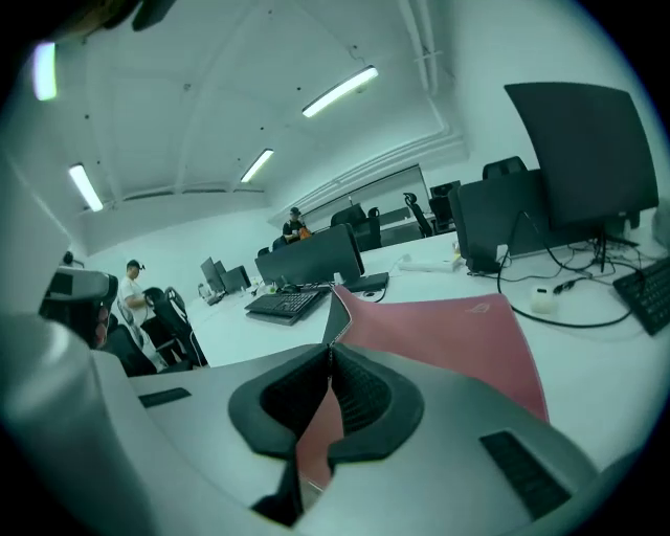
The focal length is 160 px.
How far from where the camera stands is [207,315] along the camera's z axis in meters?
0.993

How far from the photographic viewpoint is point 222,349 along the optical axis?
0.463 meters

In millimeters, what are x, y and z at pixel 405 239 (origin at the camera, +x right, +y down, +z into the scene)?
(1651, -577, 3405)

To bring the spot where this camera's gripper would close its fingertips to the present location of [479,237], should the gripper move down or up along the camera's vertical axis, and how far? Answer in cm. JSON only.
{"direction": "up", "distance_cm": 13.3}

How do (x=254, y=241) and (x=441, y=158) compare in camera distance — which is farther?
(x=254, y=241)

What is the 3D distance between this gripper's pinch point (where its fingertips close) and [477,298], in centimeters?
37.5

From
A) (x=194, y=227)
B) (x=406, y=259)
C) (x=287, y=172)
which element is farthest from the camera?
(x=287, y=172)

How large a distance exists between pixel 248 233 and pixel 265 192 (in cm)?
173.9

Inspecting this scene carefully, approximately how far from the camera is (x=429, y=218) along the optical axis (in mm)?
2391

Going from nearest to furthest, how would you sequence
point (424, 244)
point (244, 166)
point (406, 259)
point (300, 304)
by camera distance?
point (300, 304), point (406, 259), point (424, 244), point (244, 166)

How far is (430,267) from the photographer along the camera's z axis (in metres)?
0.506

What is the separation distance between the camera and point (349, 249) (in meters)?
0.640

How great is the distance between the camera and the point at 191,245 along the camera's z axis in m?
2.923

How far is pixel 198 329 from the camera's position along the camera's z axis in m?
0.752

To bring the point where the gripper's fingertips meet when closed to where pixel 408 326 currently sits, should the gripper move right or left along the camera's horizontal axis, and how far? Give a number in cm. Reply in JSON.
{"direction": "right", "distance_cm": 16.6}

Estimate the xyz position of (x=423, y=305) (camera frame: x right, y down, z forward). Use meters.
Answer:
(0.222, 0.101, 0.354)

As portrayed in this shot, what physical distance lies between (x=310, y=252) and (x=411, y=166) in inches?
131.26

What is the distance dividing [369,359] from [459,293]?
1.290 feet

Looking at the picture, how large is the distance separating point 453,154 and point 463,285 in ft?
11.023

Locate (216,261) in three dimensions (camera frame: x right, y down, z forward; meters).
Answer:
(-2.852, -0.077, 3.335)

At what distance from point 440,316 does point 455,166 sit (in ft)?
11.272

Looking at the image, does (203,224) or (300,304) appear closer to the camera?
(300,304)

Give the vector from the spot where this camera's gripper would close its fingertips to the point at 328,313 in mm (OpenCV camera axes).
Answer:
(-10, 108, 395)

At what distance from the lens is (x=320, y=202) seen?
4.233 metres

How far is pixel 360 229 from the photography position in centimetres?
133.7

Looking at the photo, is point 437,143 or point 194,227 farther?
point 194,227

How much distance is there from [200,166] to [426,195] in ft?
16.399
